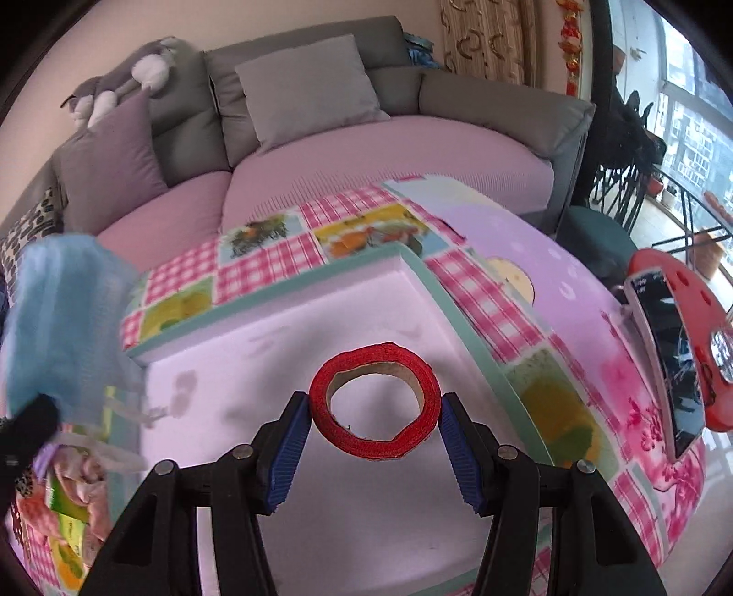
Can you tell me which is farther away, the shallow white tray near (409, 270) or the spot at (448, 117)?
the spot at (448, 117)
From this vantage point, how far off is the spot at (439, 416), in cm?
around 11.0 cm
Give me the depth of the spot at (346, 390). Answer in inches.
around 7.3 in
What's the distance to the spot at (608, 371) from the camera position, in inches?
around 6.4 in
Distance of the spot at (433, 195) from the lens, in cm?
around 35.2 cm
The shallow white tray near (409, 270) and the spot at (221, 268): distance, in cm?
around 22.8 cm
